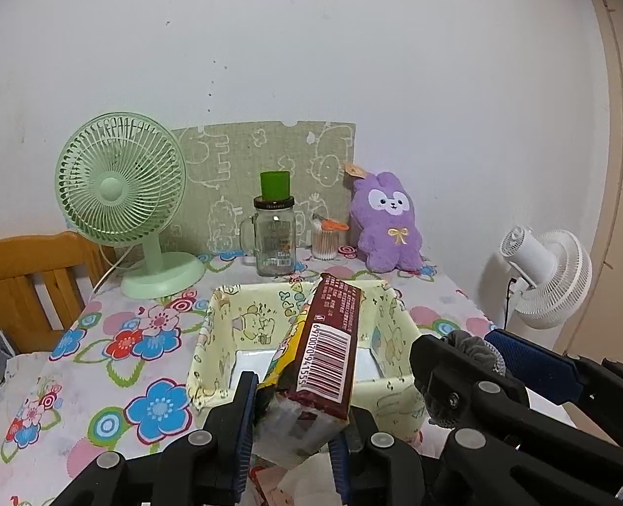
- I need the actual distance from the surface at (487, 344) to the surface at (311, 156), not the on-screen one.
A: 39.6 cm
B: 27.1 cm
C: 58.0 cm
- C: 58.0 cm
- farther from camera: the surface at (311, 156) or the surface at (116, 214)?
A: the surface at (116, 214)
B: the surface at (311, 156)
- B: the surface at (311, 156)
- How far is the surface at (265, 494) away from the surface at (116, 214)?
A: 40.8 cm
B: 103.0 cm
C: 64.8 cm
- A: 40.8 cm
